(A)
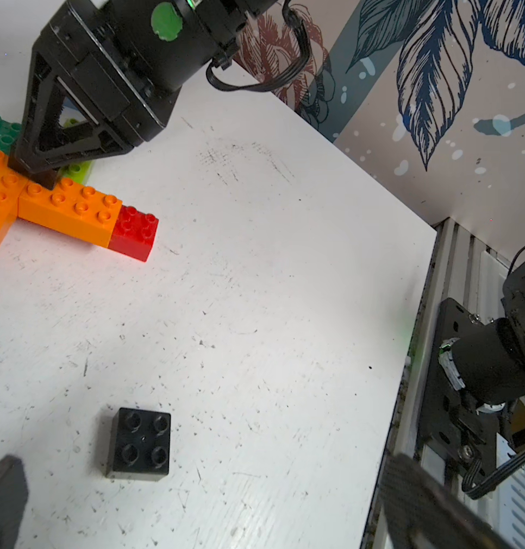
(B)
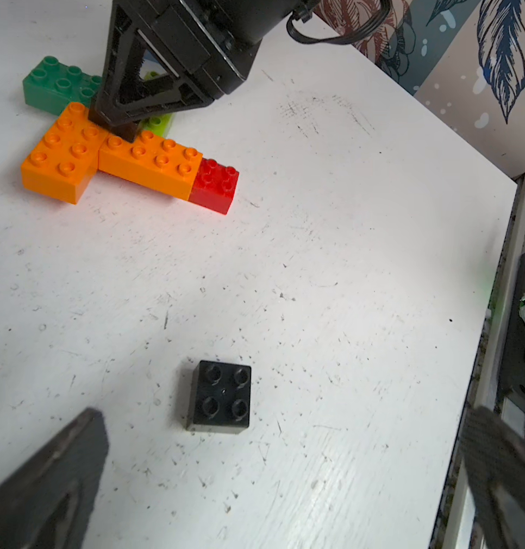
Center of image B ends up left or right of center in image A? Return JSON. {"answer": "left"}
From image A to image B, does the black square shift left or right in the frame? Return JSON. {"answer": "right"}
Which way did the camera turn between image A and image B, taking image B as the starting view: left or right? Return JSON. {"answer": "right"}
